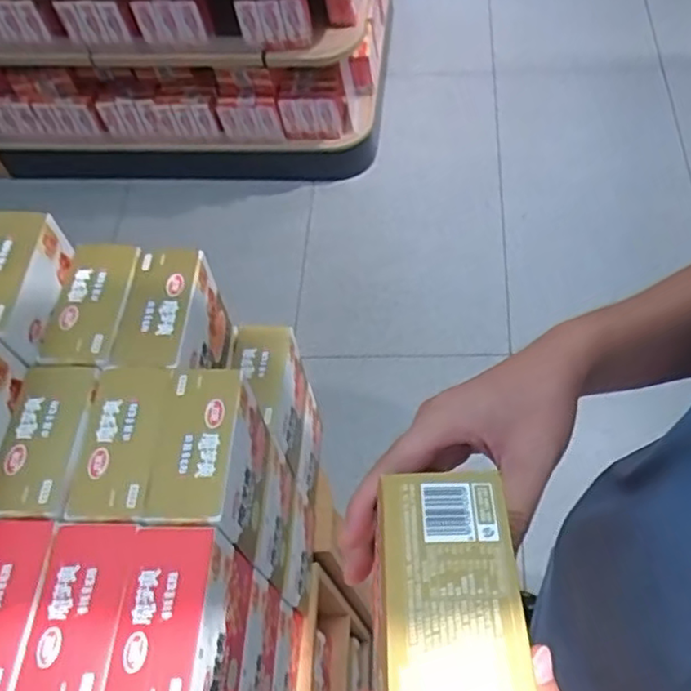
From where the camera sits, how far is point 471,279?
1877 millimetres

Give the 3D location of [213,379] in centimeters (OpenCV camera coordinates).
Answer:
(-10.8, 3.1, 57.7)

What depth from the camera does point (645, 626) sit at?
0.34 meters

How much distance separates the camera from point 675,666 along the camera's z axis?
29.8 cm

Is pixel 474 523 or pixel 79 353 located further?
pixel 79 353

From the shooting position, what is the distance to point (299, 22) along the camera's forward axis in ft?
5.98

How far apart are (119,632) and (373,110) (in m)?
1.97

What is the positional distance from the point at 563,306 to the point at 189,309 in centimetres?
148.0

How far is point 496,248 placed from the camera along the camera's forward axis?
193.5 centimetres

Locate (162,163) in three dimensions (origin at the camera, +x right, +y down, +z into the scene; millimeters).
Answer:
(-557, -565, 2234)

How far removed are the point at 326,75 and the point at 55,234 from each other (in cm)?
150.3

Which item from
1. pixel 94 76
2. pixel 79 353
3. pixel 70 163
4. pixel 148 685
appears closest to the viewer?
pixel 148 685

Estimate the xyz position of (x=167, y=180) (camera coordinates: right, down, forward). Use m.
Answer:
(-0.554, -0.522, 2.277)

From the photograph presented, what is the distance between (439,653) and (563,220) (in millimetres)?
1924

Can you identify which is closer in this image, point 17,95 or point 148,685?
point 148,685

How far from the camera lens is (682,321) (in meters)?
0.38

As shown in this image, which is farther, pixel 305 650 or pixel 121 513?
pixel 305 650

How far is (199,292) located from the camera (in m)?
0.67

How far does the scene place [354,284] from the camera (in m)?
1.95

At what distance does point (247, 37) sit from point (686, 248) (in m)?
1.46

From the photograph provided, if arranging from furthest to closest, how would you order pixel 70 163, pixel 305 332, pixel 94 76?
pixel 70 163 > pixel 94 76 > pixel 305 332

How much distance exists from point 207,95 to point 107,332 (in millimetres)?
1639

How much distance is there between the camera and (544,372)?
0.35 meters
